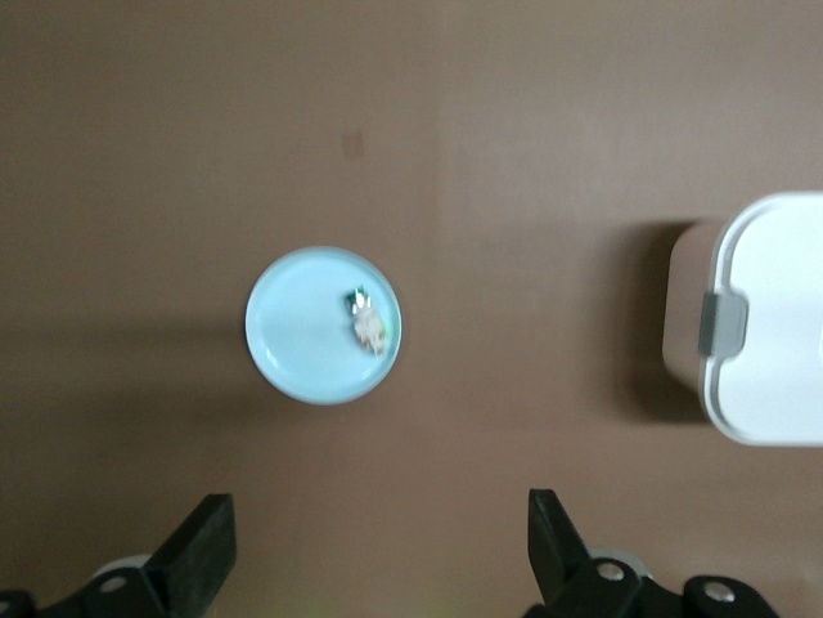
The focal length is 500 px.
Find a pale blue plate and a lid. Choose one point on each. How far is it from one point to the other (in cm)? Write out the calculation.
Pale blue plate: at (304, 346), depth ≈ 60.6 cm
Lid: at (761, 328), depth ≈ 46.2 cm
Offset in the image plane ≈ 46.0 cm
Depth offset = 60.6 − 46.2 = 14.4 cm
Distance = √(offset in the image plane² + depth offset²) = √(46.0² + 14.4²) = 48.2 cm
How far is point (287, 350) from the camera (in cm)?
60.6
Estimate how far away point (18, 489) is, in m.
0.633
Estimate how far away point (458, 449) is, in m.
0.637
